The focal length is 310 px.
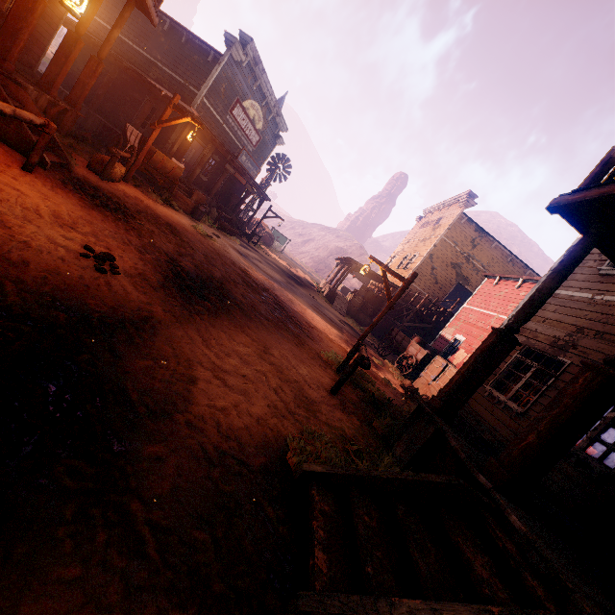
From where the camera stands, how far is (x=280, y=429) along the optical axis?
3.46 metres

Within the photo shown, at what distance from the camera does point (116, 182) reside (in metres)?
9.51

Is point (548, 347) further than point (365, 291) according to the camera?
No

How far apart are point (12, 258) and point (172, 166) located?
1000 centimetres

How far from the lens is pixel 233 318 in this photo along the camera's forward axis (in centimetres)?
575

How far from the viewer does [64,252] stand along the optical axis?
3.71 m

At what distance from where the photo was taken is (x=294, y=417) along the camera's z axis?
3.96 m

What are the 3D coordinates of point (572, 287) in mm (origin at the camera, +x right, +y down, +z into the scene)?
(6780, -504, 7875)

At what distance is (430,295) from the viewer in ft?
76.7

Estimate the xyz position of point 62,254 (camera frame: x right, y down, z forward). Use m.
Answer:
(-2.88, -0.63, 3.63)

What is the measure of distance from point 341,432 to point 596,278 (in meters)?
7.57

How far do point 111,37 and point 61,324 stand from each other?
11370 mm

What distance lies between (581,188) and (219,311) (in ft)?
19.3

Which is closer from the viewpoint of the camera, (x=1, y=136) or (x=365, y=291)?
(x=1, y=136)

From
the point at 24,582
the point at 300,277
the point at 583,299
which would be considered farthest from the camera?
the point at 300,277

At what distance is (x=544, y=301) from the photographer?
4.61 m

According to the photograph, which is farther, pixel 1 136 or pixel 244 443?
pixel 1 136

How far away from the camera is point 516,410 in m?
6.90

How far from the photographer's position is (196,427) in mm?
2637

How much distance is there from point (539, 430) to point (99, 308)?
4767 millimetres

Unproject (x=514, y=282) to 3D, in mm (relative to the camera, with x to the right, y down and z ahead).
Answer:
(10165, -1250, 15094)

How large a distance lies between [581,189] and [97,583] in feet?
21.0

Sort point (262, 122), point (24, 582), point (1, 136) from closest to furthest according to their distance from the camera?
point (24, 582) < point (1, 136) < point (262, 122)
